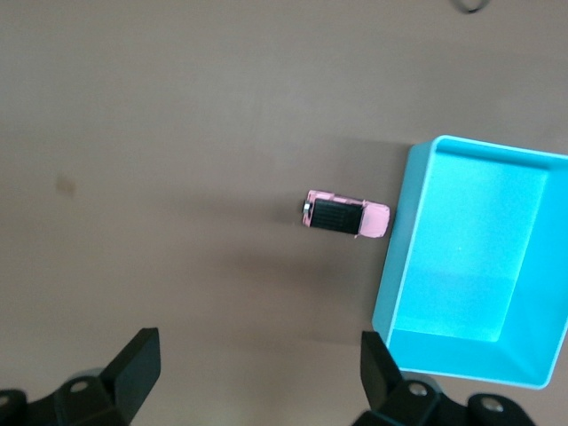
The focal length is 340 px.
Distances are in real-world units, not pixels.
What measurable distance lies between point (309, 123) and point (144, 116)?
23.8 cm

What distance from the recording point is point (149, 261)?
21.07 inches

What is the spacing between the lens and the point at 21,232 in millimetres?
524

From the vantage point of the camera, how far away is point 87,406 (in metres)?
0.097

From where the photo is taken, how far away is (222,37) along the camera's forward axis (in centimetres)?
47.2

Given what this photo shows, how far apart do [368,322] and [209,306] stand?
0.850 ft

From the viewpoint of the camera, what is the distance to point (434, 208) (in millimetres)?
519

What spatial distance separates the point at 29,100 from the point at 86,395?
1.762ft

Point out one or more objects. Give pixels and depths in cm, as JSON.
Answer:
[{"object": "turquoise bin", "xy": [398, 258], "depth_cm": 44.2}, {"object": "pink jeep toy", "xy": [343, 216], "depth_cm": 49.5}]

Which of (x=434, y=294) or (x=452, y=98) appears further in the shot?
(x=434, y=294)

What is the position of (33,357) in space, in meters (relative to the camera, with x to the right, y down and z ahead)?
(-0.421, 0.238, 0.567)

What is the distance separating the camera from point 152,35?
471mm

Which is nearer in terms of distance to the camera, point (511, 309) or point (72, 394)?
point (72, 394)

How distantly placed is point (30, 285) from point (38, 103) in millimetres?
282

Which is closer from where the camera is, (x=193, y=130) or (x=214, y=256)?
(x=193, y=130)

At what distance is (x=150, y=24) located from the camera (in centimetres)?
46.8

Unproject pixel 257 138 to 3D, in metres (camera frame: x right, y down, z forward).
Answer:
(-0.041, -0.111, 0.499)

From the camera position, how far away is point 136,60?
0.477 m
